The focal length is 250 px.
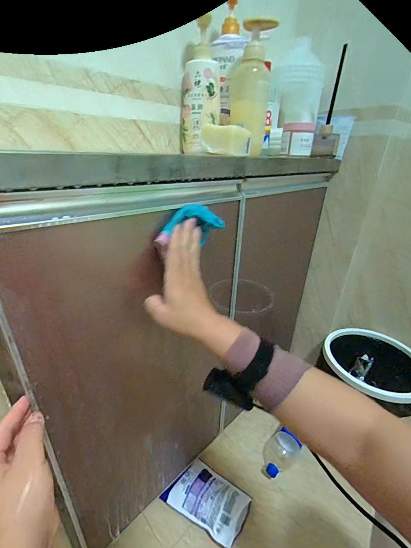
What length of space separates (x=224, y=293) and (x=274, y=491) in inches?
22.15

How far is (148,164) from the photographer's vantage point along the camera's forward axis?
309 mm

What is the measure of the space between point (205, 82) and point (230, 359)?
1.585 feet

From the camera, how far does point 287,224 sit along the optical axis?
0.857m

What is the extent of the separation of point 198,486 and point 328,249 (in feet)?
2.468

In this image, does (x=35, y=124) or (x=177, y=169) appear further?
(x=35, y=124)

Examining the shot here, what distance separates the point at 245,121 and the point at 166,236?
28.7 cm

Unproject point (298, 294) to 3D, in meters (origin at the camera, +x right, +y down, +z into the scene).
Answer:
(0.316, 0.068, 0.868)

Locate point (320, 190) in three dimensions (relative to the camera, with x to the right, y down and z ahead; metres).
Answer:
(0.326, -0.237, 0.724)

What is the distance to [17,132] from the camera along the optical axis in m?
0.361

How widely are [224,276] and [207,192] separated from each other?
0.583 ft

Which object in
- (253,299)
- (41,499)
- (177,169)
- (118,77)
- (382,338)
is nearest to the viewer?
(41,499)

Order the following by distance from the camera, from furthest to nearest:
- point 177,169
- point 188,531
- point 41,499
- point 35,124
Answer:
point 188,531 > point 35,124 > point 177,169 > point 41,499

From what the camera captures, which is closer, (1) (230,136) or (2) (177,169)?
(2) (177,169)

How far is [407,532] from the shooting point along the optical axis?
0.770ft

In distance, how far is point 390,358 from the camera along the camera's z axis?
795mm

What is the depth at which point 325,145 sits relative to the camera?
0.645 m

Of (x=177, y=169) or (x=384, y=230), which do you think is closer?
(x=177, y=169)

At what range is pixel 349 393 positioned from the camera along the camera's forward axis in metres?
0.304

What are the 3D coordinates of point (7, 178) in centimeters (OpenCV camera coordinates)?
(-23.8, -11.5, 30.6)

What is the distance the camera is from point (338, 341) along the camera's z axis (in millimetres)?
855

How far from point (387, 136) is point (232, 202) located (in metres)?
0.438

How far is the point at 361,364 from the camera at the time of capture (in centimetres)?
84.0
